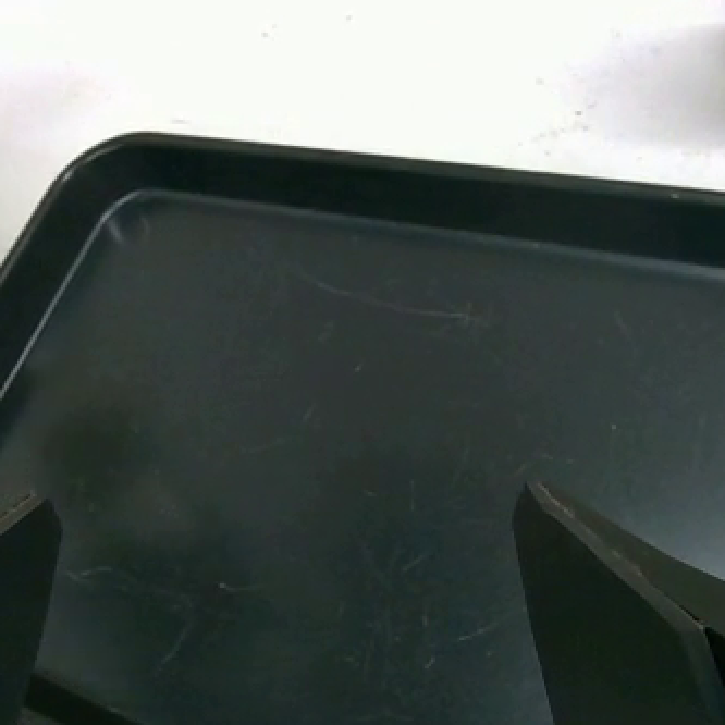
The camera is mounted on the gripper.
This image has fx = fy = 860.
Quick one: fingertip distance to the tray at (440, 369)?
17.4 cm
